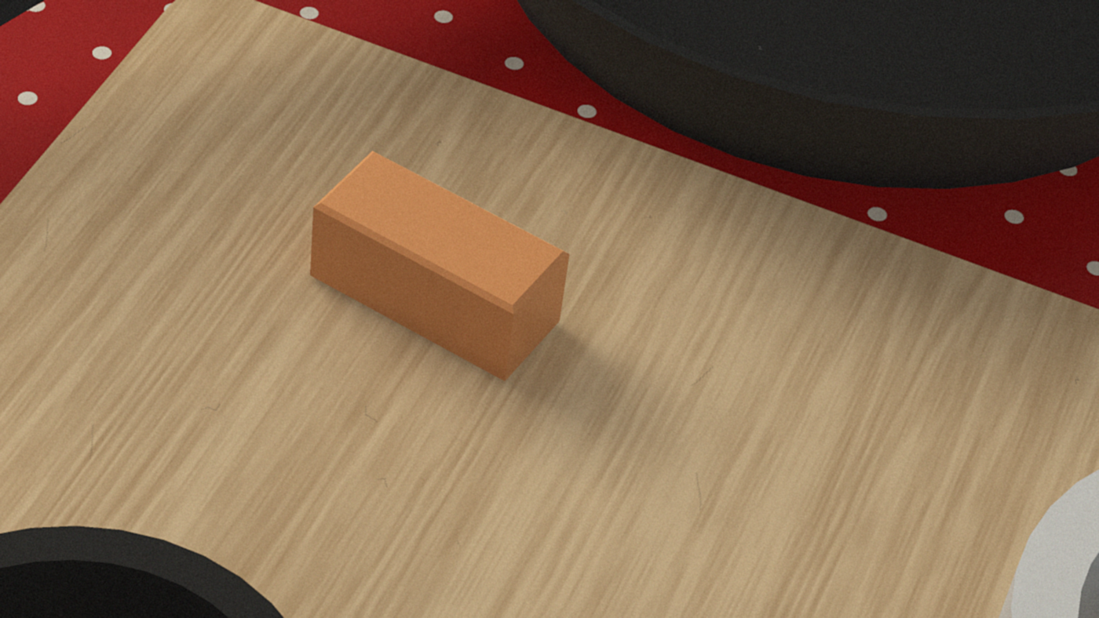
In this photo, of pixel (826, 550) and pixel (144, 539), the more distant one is pixel (826, 550).
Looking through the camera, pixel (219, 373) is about 571 mm away.
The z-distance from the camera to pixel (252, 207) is 606 mm.
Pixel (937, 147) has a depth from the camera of 602 mm.
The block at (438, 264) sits 567 mm from the camera.
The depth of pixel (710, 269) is 607 mm.
